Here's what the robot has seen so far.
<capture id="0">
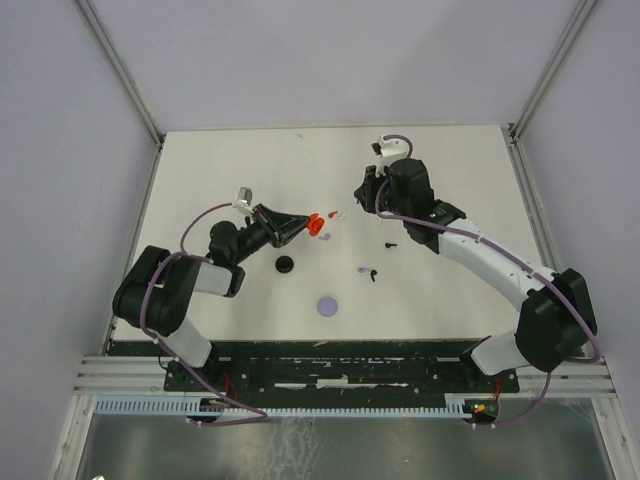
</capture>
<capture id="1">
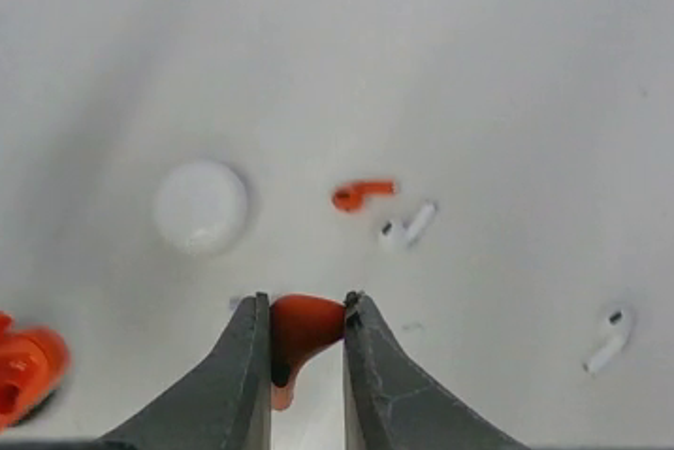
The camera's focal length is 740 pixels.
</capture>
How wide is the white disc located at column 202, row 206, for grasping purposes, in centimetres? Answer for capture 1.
5 centimeters

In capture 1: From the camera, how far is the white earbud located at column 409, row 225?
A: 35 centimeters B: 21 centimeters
A: 35 centimeters

